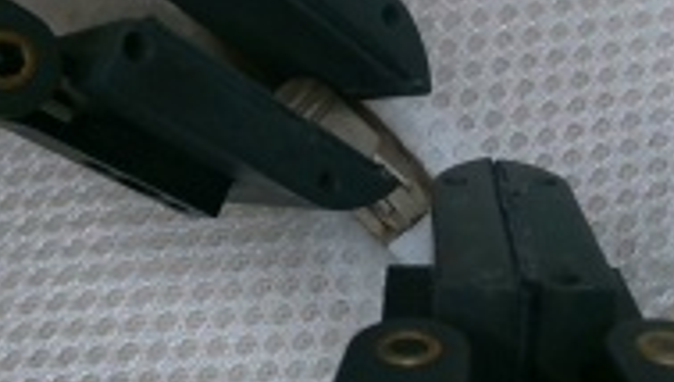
Depth of point (454, 205) from the viewer?
1) 16.9 centimeters
2) 8.1 centimeters
2) 8.1 centimeters
Depth reading at point (622, 23)?
1) 10.8 centimeters
2) 18.1 centimeters
1) 10.8 centimeters
Which is farther away in this picture, point (322, 248) or point (58, 69)?
1) point (58, 69)
2) point (322, 248)
2) point (322, 248)
Looking at this photo, what's the depth of point (536, 33)?
1) 11.0 centimeters
2) 23.4 centimeters
1) 11.0 centimeters
What depth does the camera see point (547, 91) at?
1) 18.3 centimeters
2) 10.8 centimeters
2) 10.8 centimeters
